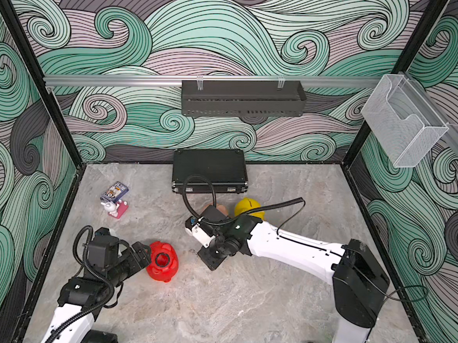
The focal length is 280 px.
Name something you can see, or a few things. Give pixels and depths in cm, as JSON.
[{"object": "clear plastic holder", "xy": [401, 121], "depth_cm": 80.6}, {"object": "black case", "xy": [207, 171], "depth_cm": 114.5}, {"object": "card box", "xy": [117, 190], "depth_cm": 112.2}]
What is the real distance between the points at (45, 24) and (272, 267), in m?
1.035
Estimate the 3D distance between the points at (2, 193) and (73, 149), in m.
0.431
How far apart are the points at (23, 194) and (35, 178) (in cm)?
7.8
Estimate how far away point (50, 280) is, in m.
0.902
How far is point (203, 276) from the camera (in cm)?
90.9
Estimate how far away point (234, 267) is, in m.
0.935
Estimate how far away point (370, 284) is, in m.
0.490
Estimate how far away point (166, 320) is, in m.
0.822
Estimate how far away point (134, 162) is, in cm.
127.2
